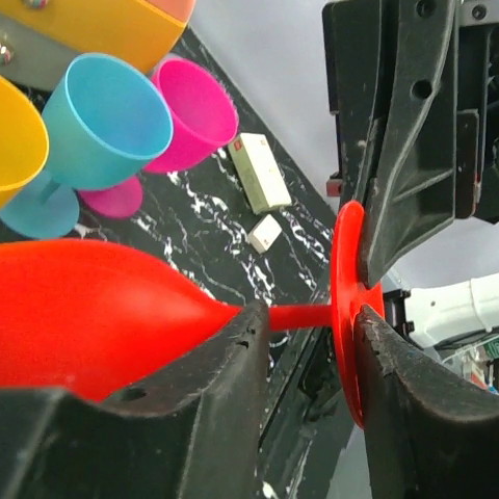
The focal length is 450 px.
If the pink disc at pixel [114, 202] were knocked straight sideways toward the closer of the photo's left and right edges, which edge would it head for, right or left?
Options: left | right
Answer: left
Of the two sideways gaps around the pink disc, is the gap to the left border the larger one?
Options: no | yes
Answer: no
